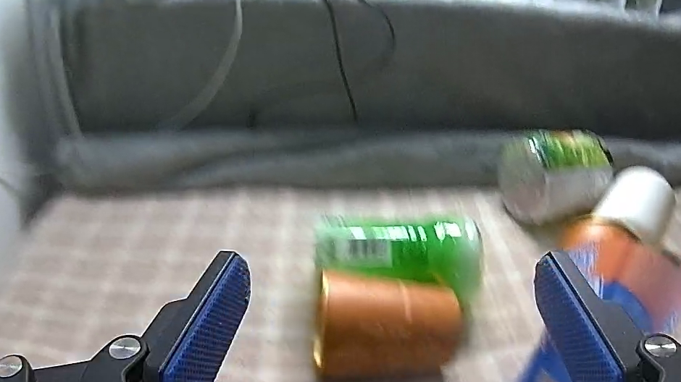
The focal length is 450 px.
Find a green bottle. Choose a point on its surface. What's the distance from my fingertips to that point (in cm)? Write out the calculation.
Where the fingertips would meet: pixel (391, 254), depth ≈ 13.1 cm
Green bottle: pixel (439, 249), depth ≈ 28.8 cm
Forward = object depth - fingertip depth = 28.8 - 13.1 = 15.7 cm
Right of the fingertips ≈ 3.1 cm
Down from the fingertips ≈ 3.9 cm
Distance = √(forward² + right² + down²) = √(15.7² + 3.1² + 3.9²) = 16.5 cm
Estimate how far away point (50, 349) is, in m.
0.22
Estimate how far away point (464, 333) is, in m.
0.29
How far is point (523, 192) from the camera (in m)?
0.40
